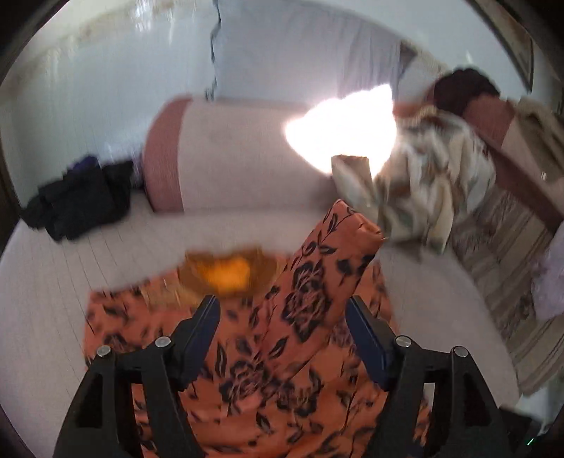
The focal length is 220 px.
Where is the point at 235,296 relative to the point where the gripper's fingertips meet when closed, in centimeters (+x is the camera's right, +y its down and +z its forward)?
(-6.4, 4.1, 16.4)

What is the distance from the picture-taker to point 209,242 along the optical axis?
38.3 cm

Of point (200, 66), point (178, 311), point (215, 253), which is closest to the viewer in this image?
point (178, 311)

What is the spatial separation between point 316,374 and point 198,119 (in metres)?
0.535

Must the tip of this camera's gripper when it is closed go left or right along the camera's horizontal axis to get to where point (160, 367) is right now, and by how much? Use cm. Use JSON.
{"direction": "left", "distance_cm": 4.0}

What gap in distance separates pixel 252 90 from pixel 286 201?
1.061 ft

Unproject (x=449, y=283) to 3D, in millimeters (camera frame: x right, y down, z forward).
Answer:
(396, 97, 392)

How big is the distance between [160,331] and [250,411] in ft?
0.478

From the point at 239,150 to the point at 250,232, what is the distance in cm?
19.0

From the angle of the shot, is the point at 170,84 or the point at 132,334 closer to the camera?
the point at 132,334

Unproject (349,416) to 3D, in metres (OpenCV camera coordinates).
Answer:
(0.078, 0.201, 0.181)

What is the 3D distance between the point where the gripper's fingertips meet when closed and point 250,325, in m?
0.154

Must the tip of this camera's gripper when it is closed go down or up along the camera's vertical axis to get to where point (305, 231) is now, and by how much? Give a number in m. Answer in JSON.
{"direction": "up", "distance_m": 0.056}

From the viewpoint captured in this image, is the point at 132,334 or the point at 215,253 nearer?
the point at 132,334

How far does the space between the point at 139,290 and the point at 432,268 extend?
23.09 inches

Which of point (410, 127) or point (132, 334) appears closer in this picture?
point (132, 334)

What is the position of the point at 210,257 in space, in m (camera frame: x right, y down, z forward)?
(-0.114, 0.025, 0.336)

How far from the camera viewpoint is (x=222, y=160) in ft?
1.456

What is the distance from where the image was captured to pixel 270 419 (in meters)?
0.174

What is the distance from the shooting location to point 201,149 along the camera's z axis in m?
0.423

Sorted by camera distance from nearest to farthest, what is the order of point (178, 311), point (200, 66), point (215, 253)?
point (178, 311), point (215, 253), point (200, 66)

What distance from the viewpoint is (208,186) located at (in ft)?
1.511

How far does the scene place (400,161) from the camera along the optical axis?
1.280 ft

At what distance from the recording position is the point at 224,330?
0.826ft

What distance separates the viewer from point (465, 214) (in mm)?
469

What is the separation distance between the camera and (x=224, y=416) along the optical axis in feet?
0.553
